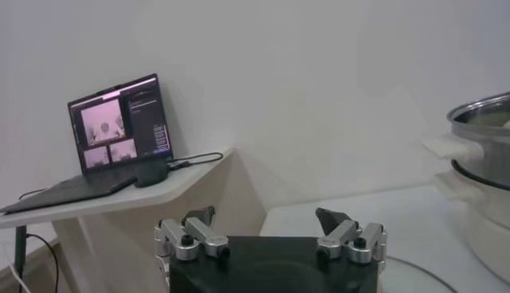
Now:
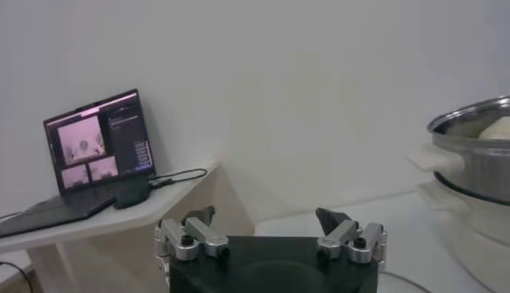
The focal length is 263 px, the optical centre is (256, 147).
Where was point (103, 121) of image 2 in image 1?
[123, 104]
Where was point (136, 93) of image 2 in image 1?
[155, 78]
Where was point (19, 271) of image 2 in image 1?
[45, 244]
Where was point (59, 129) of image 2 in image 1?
[82, 111]
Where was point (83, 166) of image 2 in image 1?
[104, 148]
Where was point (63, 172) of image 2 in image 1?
[85, 152]
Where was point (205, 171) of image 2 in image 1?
[221, 155]
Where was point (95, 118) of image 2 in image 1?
[115, 101]
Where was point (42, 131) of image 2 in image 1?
[66, 113]
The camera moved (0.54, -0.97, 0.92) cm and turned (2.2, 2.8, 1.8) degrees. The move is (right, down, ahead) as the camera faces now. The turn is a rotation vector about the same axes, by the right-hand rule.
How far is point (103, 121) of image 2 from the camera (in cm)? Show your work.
In image 1: (123, 104)
Lens distortion: small
Without the rotation = (123, 104) rotated by (-2.2, -2.8, -1.8) degrees = (106, 118)
Shift in x = 106 - 103 = 3 px, too small to triangulate
Depth by eye: about 76.1 cm
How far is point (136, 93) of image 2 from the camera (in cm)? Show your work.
In image 1: (155, 78)
Lens distortion: small
Without the rotation = (155, 78) rotated by (-2.2, -2.8, -1.8) degrees = (139, 91)
Shift in x = 139 - 136 = 3 px, too small to triangulate
Depth by eye: about 73.3 cm
